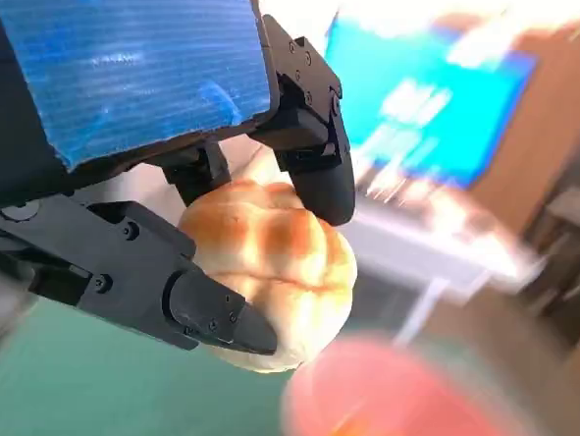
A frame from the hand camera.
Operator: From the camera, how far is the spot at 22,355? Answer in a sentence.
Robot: The camera is separated from the spot at 22,355 by 346 millimetres.
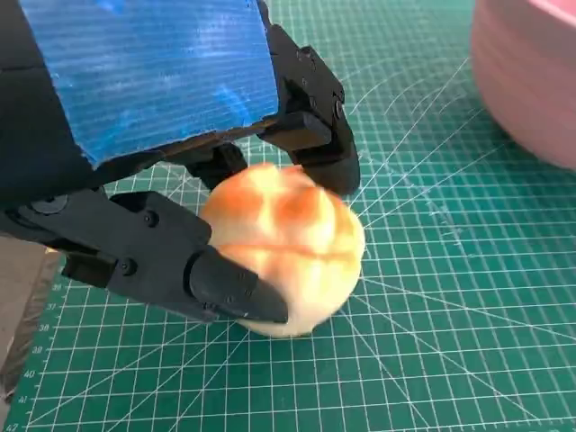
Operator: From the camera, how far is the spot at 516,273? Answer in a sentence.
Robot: The camera is separated from the spot at 516,273 by 189 millimetres.
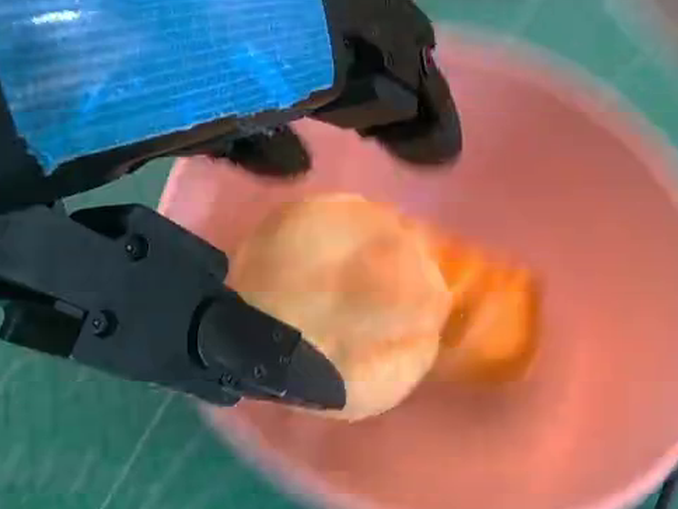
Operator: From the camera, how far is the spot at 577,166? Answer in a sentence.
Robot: The camera is separated from the spot at 577,166 by 242 millimetres.
